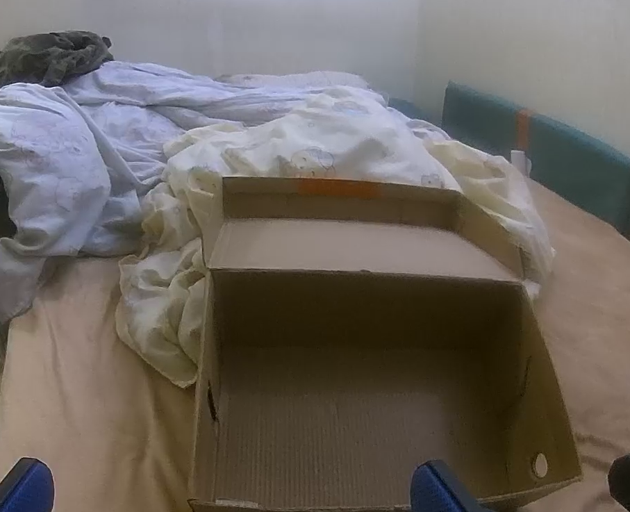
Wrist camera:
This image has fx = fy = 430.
**Depth reading at the rumpled duvet at (307, 155)?**
0.534 meters

**Compared with the point at (326, 124), is the open cardboard box at (376, 419) closer to the camera?**
Yes

**Compute the depth of the point at (123, 33) in camera coordinates.**
1.384 meters

**At what distance from the camera does the point at (478, 298) appear?**
0.371 meters

**Out of the point at (239, 48) and the point at (494, 330), which is closer in?**
The point at (494, 330)

**Does the camera see the point at (258, 101) from a shorter distance than the point at (62, 3)?**
Yes

